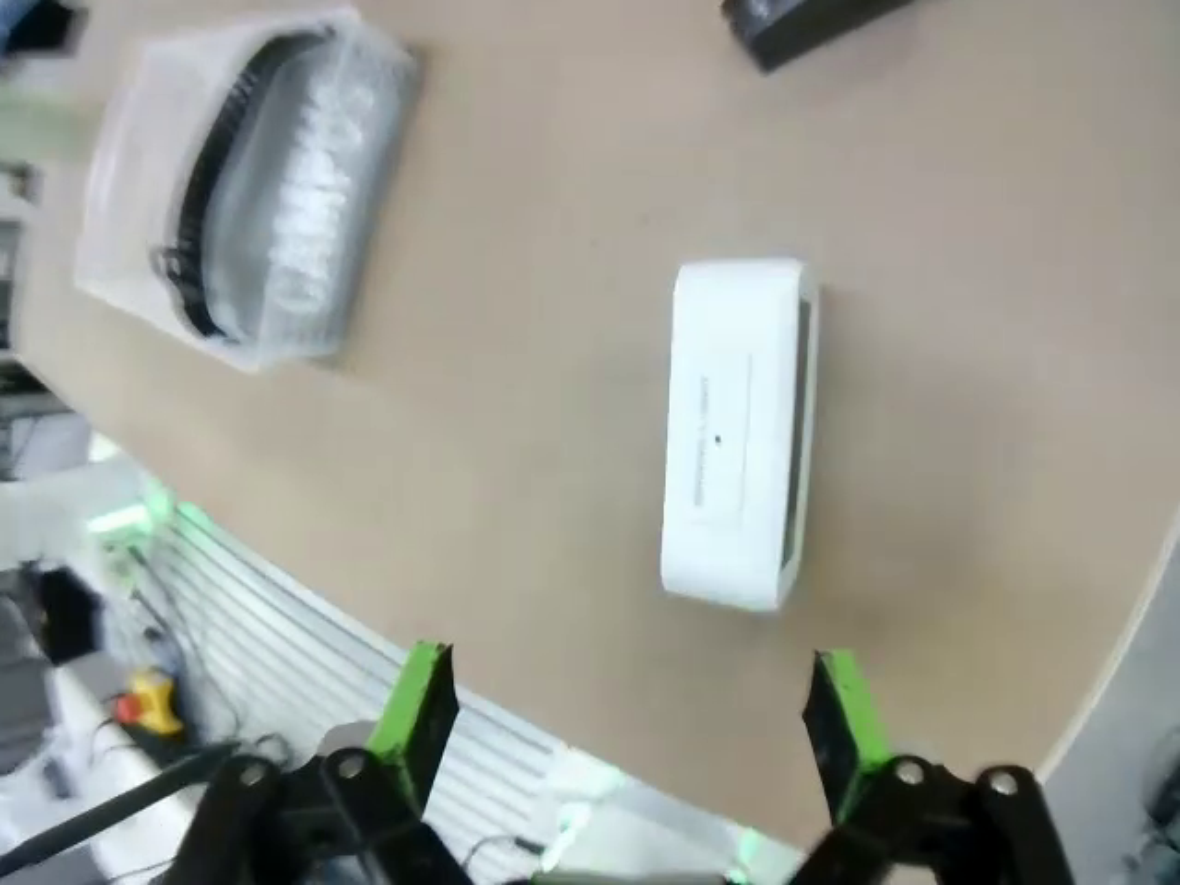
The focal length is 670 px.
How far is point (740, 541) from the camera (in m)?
0.244
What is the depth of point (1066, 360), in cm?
24.4
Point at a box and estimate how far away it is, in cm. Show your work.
Position in the image: (738, 434)
Edge pixels: (732, 606), (748, 260)
Size in the image = sqrt((748 - 732)**2 + (606 - 260)**2) = 346 px
True size ~ 13.2 cm
Distance from the camera = focal length * true size / size in the image = 670 * 13.2 / 346 = 25.6 cm
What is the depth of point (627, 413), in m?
0.330
